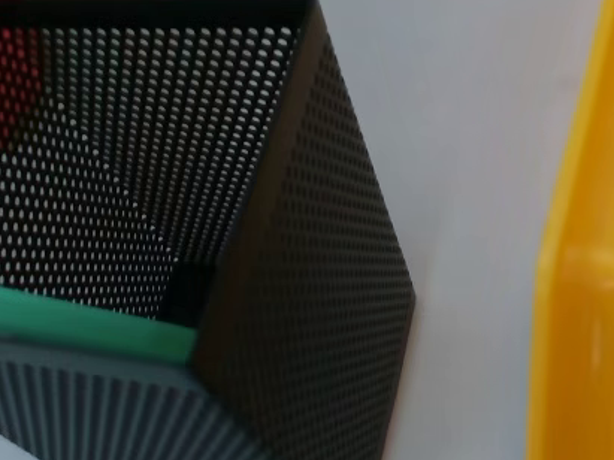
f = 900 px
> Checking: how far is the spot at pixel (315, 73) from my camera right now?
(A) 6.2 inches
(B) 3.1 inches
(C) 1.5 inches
A
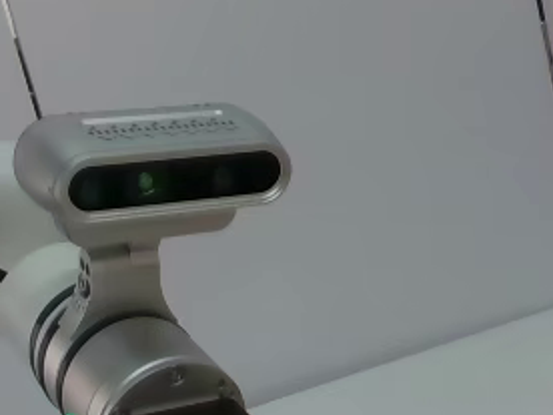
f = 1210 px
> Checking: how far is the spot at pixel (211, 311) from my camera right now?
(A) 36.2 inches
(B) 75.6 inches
A
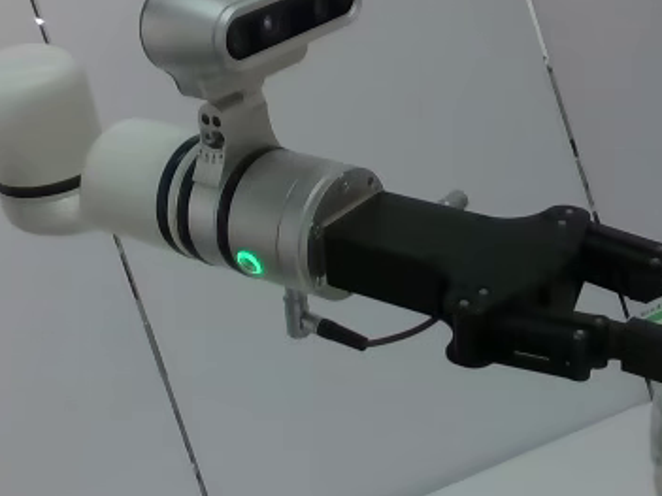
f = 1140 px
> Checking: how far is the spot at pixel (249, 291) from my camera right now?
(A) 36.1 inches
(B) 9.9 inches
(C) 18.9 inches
A
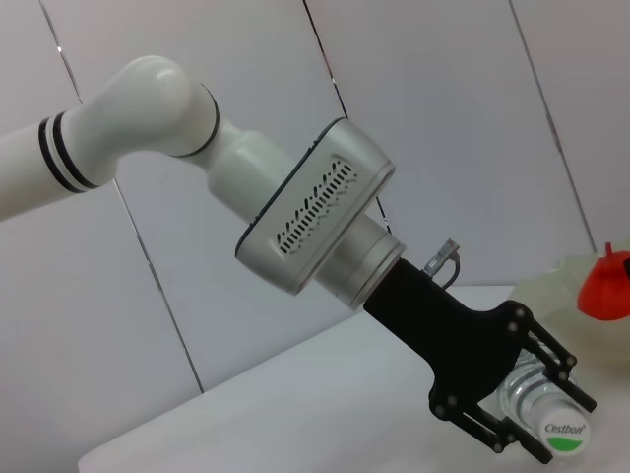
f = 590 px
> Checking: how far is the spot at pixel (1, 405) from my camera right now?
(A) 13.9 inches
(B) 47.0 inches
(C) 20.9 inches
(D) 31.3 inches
D
